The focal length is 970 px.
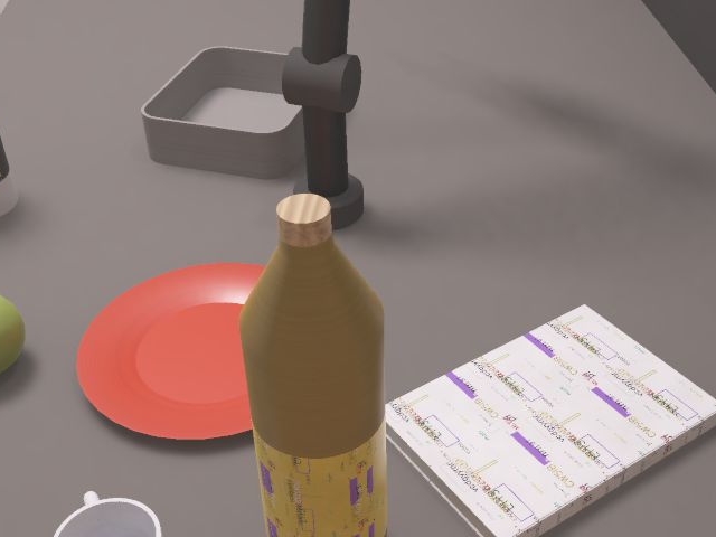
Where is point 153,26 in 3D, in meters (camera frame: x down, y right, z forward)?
(-0.382, -0.322, 1.523)

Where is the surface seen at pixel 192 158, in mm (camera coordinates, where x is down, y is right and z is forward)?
(-133, -199, 1165)

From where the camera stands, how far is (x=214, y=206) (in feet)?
3.632

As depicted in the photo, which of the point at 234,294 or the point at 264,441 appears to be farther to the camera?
the point at 234,294

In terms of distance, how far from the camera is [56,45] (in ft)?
4.842

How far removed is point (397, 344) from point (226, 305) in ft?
0.580

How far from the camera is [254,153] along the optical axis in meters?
1.132

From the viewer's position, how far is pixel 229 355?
2.948ft

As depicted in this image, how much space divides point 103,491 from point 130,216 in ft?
1.313

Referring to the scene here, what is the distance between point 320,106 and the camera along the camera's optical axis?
0.985 metres

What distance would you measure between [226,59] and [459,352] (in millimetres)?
614

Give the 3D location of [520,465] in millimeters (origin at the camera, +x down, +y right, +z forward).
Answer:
(156, 128, 763)

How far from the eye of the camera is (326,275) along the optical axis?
21.41 inches

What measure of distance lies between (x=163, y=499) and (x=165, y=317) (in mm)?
224

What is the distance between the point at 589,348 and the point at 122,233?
1.709 feet

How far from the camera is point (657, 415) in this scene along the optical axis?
80.2cm

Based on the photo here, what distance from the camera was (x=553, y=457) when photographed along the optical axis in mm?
770

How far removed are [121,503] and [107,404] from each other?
0.201 metres

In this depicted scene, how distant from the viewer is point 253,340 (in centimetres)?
56.2
